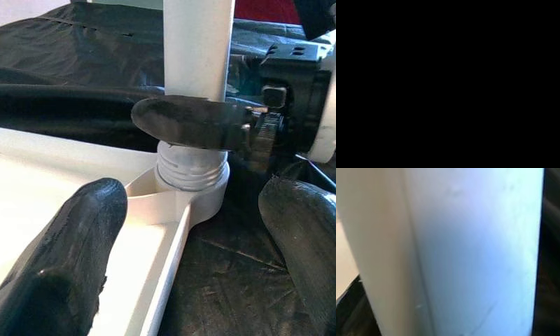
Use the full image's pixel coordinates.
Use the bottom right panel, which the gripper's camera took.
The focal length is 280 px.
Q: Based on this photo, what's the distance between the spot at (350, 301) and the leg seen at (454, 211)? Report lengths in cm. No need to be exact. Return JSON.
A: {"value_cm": 4}
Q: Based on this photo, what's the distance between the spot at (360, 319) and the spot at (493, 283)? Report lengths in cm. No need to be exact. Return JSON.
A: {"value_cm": 3}
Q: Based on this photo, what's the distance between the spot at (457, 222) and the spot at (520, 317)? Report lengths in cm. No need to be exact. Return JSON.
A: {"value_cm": 3}
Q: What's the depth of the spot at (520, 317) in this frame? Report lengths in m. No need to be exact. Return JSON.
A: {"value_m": 0.06}
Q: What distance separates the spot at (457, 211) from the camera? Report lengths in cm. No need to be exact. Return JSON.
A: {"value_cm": 5}
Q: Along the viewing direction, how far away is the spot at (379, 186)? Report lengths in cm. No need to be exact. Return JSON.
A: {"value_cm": 5}
